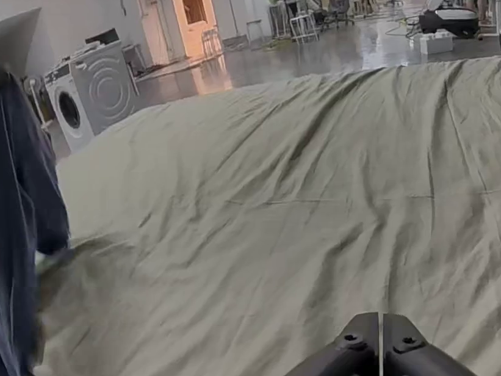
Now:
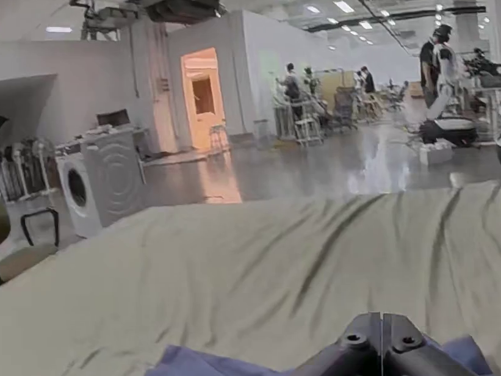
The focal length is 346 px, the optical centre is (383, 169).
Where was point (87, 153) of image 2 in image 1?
[76, 72]
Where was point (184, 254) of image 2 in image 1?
[173, 141]
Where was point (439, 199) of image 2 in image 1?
[441, 71]
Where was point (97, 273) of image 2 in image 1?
[86, 175]
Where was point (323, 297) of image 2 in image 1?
[316, 161]
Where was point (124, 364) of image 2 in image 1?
[106, 253]
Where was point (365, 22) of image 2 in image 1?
out of view
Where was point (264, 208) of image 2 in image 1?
[256, 91]
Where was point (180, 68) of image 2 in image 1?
out of view
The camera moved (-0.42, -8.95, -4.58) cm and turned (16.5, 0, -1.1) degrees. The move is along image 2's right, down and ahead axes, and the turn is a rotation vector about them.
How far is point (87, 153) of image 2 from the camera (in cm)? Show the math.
Match in image 1: (76, 72)
Lens distortion: too large to triangulate
Estimated depth: about 202.6 cm
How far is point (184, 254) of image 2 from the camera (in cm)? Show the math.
Match in image 1: (173, 141)
Lens distortion: too large to triangulate
Estimated depth: about 85.1 cm
